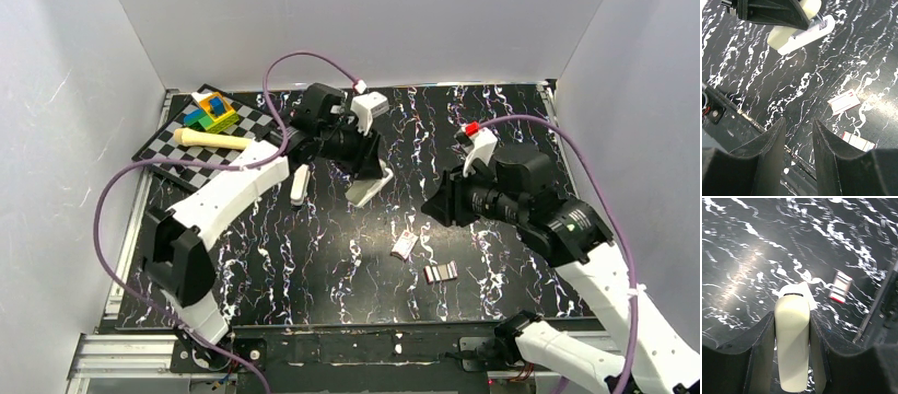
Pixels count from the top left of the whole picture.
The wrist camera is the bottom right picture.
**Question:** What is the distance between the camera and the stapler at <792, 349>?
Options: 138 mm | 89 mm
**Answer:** 138 mm

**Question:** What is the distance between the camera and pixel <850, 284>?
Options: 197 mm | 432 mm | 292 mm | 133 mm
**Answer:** 432 mm

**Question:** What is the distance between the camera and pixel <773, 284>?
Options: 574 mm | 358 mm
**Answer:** 358 mm

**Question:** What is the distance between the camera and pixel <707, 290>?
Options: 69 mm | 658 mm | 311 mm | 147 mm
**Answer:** 311 mm

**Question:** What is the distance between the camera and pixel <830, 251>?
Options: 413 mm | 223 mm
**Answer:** 413 mm

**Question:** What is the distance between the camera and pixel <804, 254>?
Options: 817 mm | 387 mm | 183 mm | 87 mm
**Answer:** 387 mm

